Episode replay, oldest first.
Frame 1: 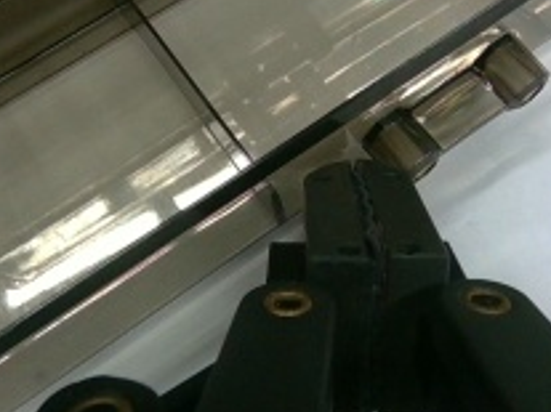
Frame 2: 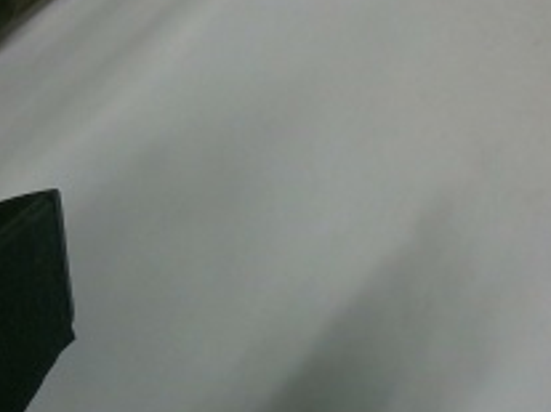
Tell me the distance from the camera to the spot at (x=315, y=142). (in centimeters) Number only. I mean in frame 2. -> 17.8
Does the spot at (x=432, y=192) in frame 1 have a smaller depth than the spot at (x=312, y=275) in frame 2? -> yep
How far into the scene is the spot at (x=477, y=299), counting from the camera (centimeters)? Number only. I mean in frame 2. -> 16.1
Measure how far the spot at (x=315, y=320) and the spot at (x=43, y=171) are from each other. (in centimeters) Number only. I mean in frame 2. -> 8.8
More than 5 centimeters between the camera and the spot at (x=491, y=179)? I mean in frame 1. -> yep
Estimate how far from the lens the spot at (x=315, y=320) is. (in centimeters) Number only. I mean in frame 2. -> 15.6
